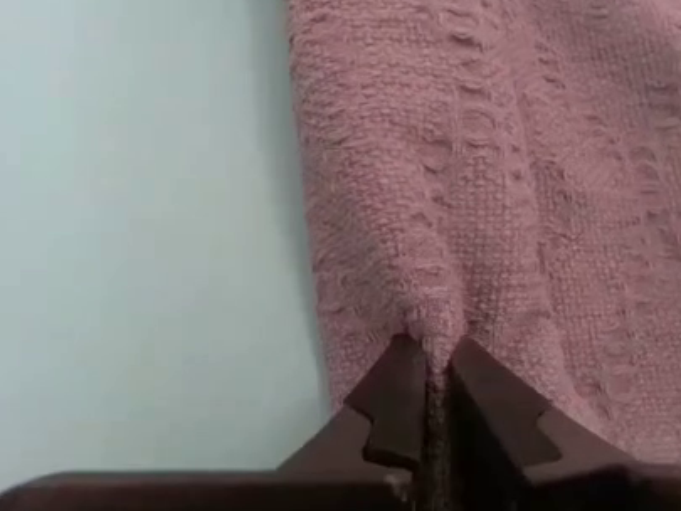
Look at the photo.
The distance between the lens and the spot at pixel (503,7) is 16 cm.
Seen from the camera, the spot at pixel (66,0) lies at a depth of 16 cm.
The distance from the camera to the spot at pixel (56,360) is 13 cm.
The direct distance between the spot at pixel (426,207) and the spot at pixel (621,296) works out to 6 cm.
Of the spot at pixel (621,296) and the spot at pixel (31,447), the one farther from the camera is the spot at pixel (621,296).
